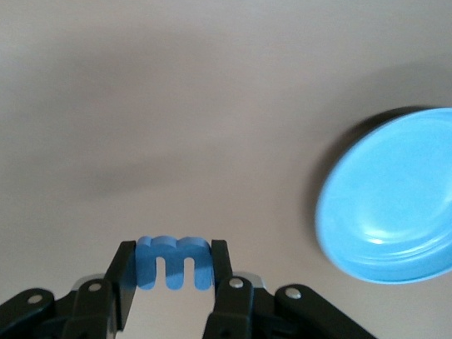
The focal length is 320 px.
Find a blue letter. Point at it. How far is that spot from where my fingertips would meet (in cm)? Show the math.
Where the fingertips would meet: at (172, 257), depth ≈ 16.4 cm
Blue letter: at (171, 261), depth ≈ 16.3 cm
Forward = object depth − fingertip depth = 16.3 − 16.4 = -0.1 cm
Right of the fingertips ≈ -0.1 cm
Down from the fingertips ≈ 0.2 cm
Total distance = √(forward² + right² + down²) = √((-0.1)² + (-0.1)² + 0.2²) = 0.2 cm
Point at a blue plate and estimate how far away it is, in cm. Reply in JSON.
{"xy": [392, 198], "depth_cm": 33.0}
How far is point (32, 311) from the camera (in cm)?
10.1
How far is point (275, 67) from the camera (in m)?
0.280
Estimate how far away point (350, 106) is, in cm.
29.6
